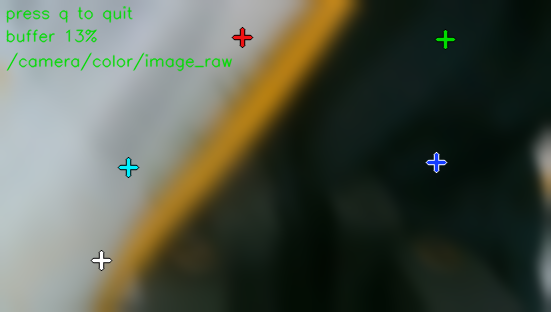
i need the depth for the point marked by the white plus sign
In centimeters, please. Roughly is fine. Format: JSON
{"result_cm": 8}

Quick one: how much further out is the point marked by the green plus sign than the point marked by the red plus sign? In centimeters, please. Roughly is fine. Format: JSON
{"result_cm": 2}

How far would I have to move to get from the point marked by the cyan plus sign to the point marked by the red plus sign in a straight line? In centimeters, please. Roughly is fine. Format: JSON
{"result_cm": 3}

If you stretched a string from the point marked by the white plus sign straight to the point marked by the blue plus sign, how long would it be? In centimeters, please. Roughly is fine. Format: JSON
{"result_cm": 7}

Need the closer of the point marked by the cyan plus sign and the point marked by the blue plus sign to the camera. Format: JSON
{"result": "point marked by the cyan plus sign"}

